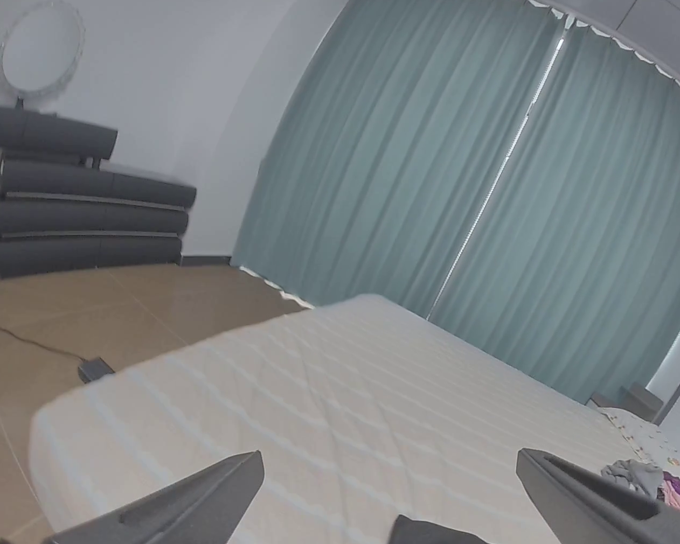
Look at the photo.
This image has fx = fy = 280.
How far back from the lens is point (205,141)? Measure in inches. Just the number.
70.8
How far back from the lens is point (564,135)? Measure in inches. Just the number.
53.1
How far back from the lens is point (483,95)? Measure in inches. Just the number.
60.6
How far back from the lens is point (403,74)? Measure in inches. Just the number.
68.3
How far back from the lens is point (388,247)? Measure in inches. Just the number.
71.1
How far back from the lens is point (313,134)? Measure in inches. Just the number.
78.4
